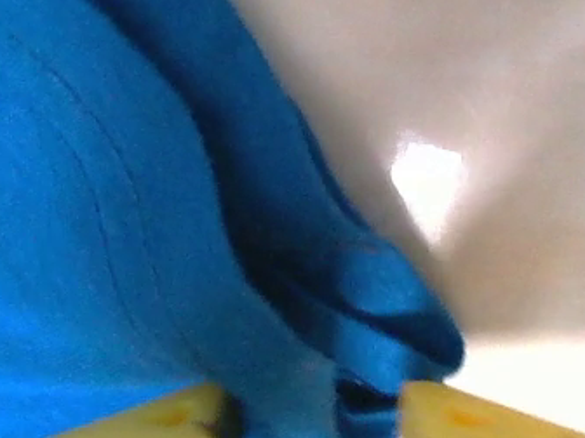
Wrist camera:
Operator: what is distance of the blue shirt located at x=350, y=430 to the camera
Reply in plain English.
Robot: The image puts the blue shirt located at x=350, y=430 at a depth of 9.8 cm.
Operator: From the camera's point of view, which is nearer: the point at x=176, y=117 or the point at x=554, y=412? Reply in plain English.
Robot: Looking at the point at x=176, y=117 and the point at x=554, y=412, what sits nearer the lens is the point at x=176, y=117.
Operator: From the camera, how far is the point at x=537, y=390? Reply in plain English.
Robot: Seen from the camera, the point at x=537, y=390 lies at a depth of 10.5 cm.
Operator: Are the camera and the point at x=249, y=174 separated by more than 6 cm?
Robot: Yes
